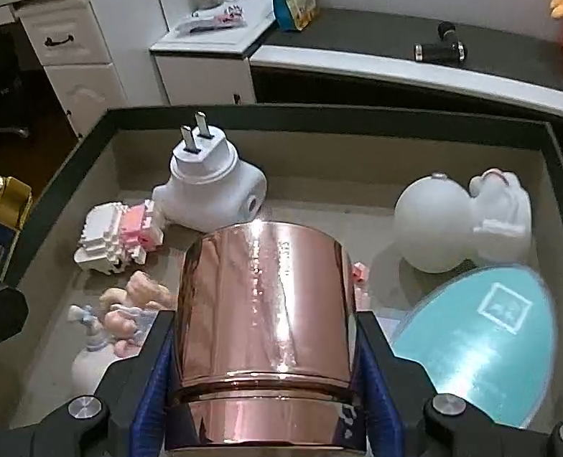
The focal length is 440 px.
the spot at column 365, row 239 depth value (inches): 9.6
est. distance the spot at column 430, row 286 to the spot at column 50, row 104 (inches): 84.1
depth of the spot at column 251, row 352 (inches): 3.4
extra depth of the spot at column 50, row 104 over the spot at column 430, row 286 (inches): 65.2
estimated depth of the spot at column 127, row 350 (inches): 7.0
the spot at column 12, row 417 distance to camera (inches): 7.6
